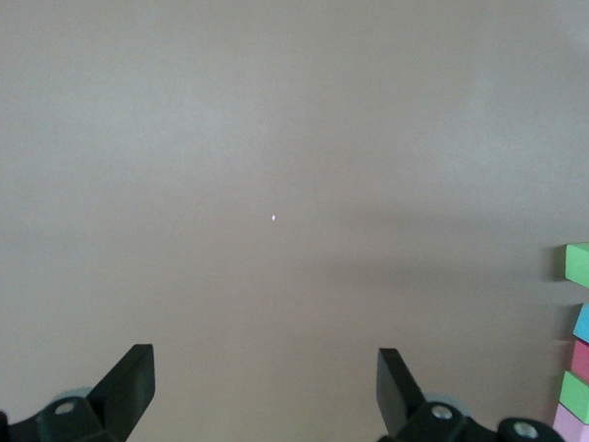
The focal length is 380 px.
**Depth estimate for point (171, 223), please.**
24.6 in

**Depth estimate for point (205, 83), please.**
23.4 in

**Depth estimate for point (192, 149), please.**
23.9 in

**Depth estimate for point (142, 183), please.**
24.2 in

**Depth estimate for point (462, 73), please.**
23.6 in

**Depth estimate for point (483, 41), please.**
23.3 in

